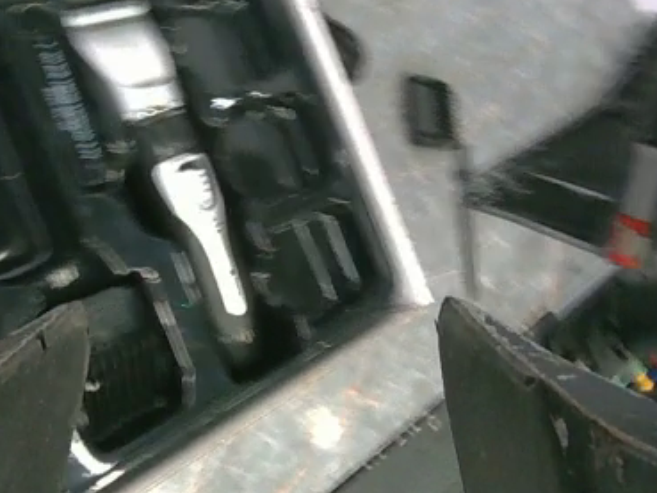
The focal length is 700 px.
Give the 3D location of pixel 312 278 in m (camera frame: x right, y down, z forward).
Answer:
(-0.009, 0.016, 0.348)

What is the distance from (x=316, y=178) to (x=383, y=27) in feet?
0.58

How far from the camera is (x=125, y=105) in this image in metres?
0.29

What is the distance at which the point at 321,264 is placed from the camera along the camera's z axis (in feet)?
1.15

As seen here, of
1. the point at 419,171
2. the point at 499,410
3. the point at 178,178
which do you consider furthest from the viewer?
the point at 419,171

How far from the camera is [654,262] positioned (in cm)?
29.3

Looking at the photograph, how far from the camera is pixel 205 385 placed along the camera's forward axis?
0.965 feet

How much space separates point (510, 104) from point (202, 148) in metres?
0.32

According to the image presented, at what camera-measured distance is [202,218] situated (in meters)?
0.31

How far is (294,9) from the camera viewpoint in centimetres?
35.5

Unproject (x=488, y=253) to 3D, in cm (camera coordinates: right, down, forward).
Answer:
(11.4, 0.5, 51.1)

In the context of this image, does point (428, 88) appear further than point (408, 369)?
Yes

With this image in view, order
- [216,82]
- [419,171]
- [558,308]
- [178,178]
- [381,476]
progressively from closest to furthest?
[178,178], [216,82], [381,476], [419,171], [558,308]

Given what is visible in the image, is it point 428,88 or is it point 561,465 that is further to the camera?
point 428,88

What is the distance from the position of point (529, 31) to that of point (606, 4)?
0.475 ft

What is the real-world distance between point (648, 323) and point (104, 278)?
1.424 feet

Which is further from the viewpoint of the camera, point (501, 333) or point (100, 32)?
point (100, 32)

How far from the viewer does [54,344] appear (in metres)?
0.12

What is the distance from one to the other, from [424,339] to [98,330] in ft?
0.79

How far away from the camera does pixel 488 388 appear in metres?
0.12

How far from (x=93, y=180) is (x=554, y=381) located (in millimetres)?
225

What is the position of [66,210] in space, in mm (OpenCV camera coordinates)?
(-107, -15, 276)

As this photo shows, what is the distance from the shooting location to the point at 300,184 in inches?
13.60
